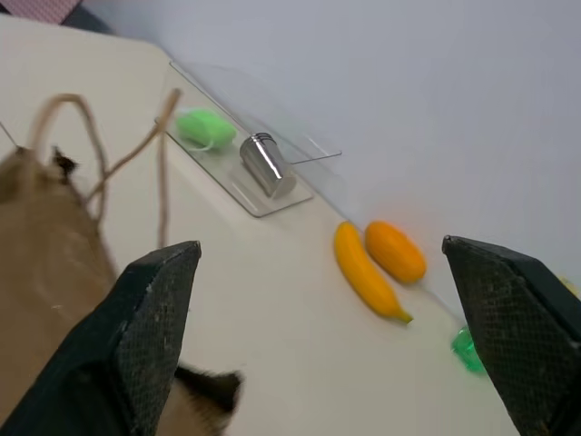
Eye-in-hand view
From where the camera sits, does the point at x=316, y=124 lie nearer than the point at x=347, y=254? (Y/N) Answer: N
